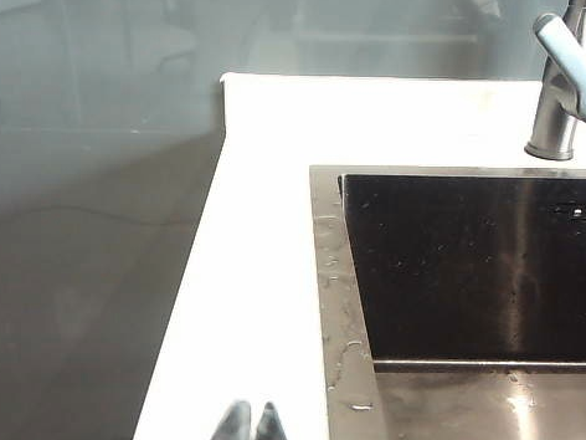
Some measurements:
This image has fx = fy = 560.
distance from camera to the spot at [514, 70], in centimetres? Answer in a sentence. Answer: From the lens, the spot at [514, 70] is about 59.9 cm away.
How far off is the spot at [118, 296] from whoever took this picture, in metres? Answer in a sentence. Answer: The spot at [118, 296] sits 0.705 m from the camera.
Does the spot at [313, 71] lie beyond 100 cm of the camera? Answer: nope
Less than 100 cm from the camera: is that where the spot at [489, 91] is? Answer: yep
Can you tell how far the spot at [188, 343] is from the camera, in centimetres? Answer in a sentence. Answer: The spot at [188, 343] lies at roughly 28.2 cm from the camera.
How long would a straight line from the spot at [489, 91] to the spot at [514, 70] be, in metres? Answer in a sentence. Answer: A straight line from the spot at [489, 91] to the spot at [514, 70] would be 0.044 m long.
